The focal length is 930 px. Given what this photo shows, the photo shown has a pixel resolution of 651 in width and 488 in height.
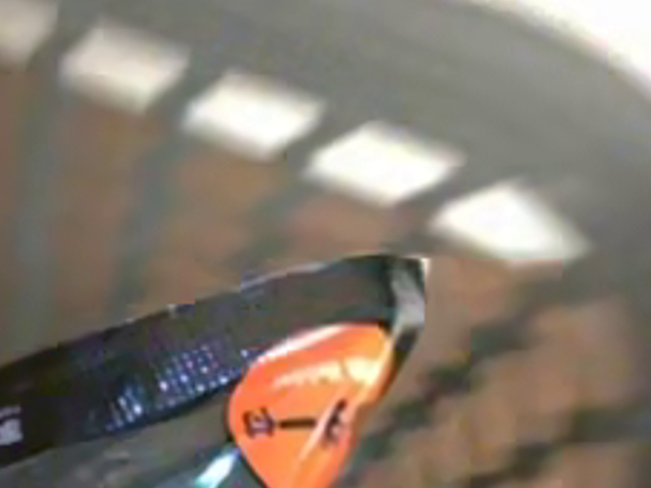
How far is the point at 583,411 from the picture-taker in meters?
0.221

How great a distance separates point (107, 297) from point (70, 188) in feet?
0.163

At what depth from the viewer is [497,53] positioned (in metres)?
0.218

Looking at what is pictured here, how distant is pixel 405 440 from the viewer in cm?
29.0

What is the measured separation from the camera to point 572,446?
22.1cm

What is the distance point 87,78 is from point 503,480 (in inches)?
5.75

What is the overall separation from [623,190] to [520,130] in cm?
2.5

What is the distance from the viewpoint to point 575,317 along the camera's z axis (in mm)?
229

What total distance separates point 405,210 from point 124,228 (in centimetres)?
8.7

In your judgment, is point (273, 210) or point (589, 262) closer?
point (589, 262)

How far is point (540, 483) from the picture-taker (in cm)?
22.6

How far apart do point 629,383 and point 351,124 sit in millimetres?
84

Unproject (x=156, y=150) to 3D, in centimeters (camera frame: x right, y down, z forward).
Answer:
(-4.6, -2.6, 25.4)

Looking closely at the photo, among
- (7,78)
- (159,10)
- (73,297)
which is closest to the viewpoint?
(159,10)

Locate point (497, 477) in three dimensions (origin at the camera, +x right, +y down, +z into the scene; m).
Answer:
(0.042, 0.059, 0.245)

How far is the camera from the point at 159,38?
227mm

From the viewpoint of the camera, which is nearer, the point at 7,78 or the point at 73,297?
the point at 7,78

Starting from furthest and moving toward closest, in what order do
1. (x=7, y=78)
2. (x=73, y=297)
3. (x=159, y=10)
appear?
(x=73, y=297) > (x=7, y=78) > (x=159, y=10)

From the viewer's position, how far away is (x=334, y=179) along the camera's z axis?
248 millimetres

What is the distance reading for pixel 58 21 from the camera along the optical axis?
227mm

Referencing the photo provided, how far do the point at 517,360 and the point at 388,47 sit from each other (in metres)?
0.085

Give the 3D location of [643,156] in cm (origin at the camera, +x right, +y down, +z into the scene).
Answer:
(6.4, -1.7, 21.4)

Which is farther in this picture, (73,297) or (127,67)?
(73,297)
